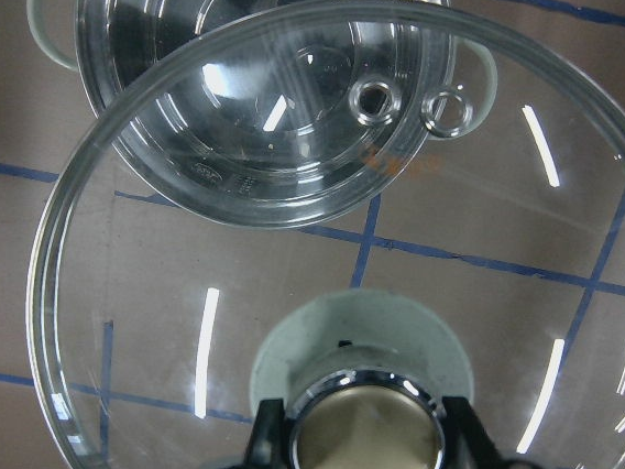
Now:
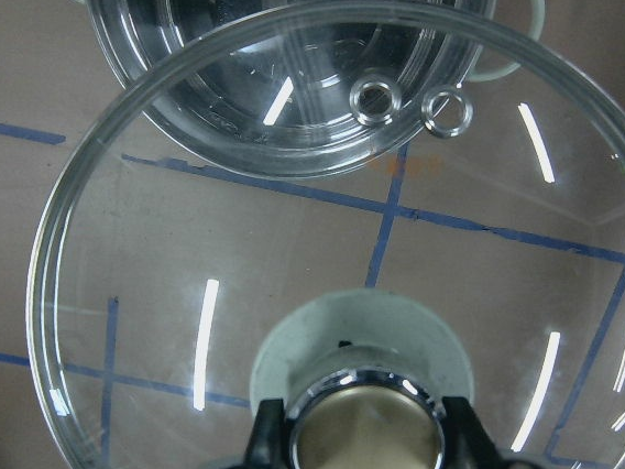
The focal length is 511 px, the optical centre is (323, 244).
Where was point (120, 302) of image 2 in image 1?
[115, 327]
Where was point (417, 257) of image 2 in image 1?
[393, 282]
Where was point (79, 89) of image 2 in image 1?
[73, 131]
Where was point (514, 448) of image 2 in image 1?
hidden
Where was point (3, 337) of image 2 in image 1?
[5, 358]
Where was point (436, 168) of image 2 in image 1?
[409, 202]
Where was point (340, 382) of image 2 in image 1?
moved
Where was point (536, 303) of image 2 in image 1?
[504, 323]
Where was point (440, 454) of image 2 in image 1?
moved
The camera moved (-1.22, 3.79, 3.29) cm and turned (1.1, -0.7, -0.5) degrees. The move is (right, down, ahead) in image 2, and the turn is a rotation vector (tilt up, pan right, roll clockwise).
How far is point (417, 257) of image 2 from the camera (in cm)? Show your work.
Same point in image 1: (393, 282)
Lens distortion: small
With the camera's turn undone = (393, 282) rotated by (-1.1, 0.7, 0.5) degrees = (399, 293)
Shift in y = 293 - 257 = 36 px
Pixels from centre = 293 - 244 = 49 px
Depth = (focal length × move down - pixels from centre × move ahead) / shift = (511 × 3.79 - 49 × 3.29) / 36 = (1936.69 - 161.21) / 36 = 1775.48 / 36 = 49.3 cm
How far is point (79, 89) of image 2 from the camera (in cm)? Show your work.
Same point in image 1: (73, 131)
Lens distortion: small
With the camera's turn undone = (73, 131) rotated by (-1.1, 0.7, 0.5) degrees = (83, 140)
Shift in y = 140 - 89 = 51 px
Pixels from centre = 140 - 244 = -104 px
Depth = (focal length × move down - pixels from centre × move ahead) / shift = (511 × 3.79 - (-104) × 3.29) / 51 = (1936.69 - (-342.16)) / 51 = 2278.85 / 51 = 44.7 cm
